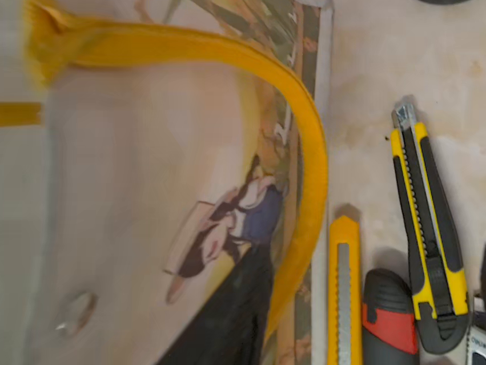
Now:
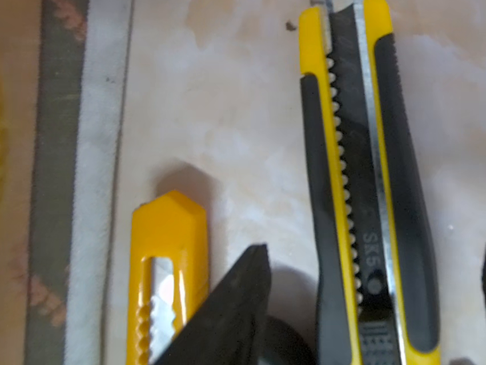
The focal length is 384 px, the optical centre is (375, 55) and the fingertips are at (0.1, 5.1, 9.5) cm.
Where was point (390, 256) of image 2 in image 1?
[437, 235]
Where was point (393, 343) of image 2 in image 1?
[442, 270]
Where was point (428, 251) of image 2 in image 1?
[455, 232]
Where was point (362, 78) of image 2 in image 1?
[417, 156]
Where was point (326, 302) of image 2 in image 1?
[412, 254]
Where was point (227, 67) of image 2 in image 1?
[362, 158]
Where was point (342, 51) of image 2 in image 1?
[408, 146]
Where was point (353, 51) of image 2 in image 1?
[412, 145]
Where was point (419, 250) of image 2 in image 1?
[451, 232]
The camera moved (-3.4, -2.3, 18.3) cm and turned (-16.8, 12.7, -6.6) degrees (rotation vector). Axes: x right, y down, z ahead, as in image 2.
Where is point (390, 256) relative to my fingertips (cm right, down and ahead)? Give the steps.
In image 1: (437, 235)
Lens distortion: small, but non-square pixels can throw off triangulation
Estimated depth ≈ 11.4 cm
Right of the camera ≈ 0.5 cm
Down from the camera ≈ 5.6 cm
From the fingertips = (right, down, depth) - fingertips = (0.5, 5.6, 11.4) - (0.1, 5.1, 9.5) = (0.4, 0.5, 1.9) cm
Would closing now pinch that exact spot? maybe
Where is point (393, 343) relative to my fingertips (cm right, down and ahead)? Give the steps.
In image 1: (442, 270)
Lens distortion: small
Corrected for the turn = (442, 270) rotated by (16.8, -12.7, 6.6) degrees = (337, 139)
Shift in y = 139 - 343 = -204 px
Pixels from centre = 139 - 55 = 84 px
Depth = (focal length × move down - pixels from centre × move ahead) / shift = (384 × (-2.3) - 84 × 18.3) / (-204) = (-883.2 - 1537.2) / (-204) = -2420.4 / (-204) = 11.9 cm
Right of the camera ≈ 0.6 cm
Down from the camera ≈ 8.3 cm
From the fingertips = (right, down, depth) - fingertips = (0.6, 8.3, 11.9) - (0.1, 5.1, 9.5) = (0.5, 3.2, 2.4) cm
Would closing now pinch that exact spot? no
